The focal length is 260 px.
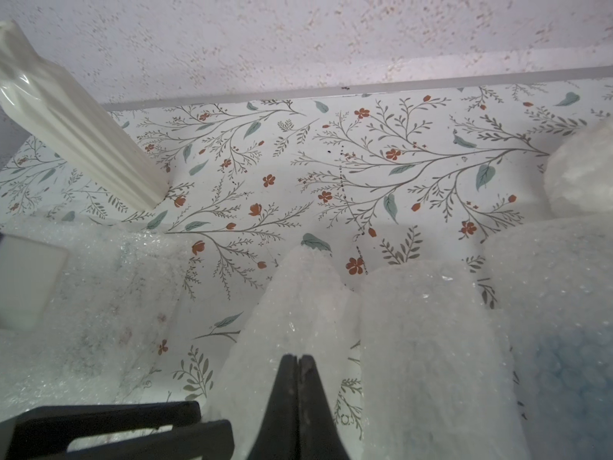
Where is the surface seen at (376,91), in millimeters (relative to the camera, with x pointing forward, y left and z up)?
(352, -95, 177)

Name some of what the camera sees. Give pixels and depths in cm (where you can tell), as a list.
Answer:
- white ribbed vase (61, 119): 21.4 cm
- bubble wrap (304, 287)

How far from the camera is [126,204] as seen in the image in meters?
0.310

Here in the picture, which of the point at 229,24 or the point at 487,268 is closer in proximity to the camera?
the point at 487,268

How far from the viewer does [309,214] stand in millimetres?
280

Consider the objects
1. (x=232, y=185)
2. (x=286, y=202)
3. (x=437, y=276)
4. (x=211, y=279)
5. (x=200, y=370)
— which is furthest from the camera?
(x=232, y=185)

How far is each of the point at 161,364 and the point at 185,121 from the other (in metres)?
0.322

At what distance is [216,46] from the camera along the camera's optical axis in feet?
1.247

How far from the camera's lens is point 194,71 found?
418mm

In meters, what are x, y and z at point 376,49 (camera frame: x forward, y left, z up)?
(0.358, -0.097, 0.235)

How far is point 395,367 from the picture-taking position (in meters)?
0.145

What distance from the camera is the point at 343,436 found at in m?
0.190

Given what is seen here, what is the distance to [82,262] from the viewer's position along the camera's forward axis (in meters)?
0.301

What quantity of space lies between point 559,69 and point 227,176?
44.7cm

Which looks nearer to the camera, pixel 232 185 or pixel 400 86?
pixel 232 185

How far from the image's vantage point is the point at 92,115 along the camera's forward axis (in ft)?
0.757

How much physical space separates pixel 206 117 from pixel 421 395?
0.410 m

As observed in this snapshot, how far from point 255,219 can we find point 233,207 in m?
0.035
